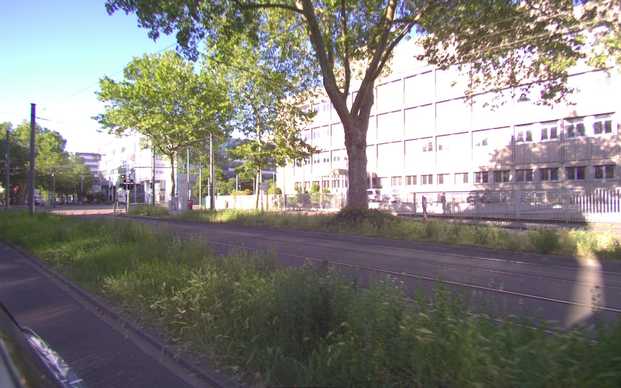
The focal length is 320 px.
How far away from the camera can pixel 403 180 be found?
48564 millimetres

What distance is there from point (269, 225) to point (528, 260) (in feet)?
35.0

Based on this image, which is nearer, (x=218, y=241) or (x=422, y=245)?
(x=422, y=245)

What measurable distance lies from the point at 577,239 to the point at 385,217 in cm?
569

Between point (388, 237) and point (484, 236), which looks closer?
point (484, 236)

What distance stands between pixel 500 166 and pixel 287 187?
38.1m

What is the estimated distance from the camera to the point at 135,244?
26.3ft

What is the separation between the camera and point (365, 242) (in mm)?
11382

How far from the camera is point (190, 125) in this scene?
85.3 ft

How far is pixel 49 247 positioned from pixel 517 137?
45.1 metres

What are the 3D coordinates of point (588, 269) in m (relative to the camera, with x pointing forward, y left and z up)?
(6.94, -6.09, -1.59)

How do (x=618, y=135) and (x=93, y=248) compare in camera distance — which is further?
(x=618, y=135)

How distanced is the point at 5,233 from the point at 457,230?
16826 millimetres

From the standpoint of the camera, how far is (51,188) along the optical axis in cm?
7355

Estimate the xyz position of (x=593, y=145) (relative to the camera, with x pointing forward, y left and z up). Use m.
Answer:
(34.15, -30.45, 4.86)

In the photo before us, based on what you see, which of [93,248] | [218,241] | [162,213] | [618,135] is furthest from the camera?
[618,135]

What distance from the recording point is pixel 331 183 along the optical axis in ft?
190

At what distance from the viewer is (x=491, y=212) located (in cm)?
2601

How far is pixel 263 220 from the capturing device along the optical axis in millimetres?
16907

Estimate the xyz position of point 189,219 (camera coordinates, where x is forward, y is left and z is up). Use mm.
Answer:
(21044, 7576, -1667)

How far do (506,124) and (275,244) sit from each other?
130 ft

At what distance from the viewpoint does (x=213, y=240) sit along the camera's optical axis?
12.5m

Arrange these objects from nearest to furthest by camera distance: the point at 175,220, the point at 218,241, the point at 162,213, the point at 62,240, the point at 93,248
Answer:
the point at 93,248 < the point at 62,240 < the point at 218,241 < the point at 175,220 < the point at 162,213
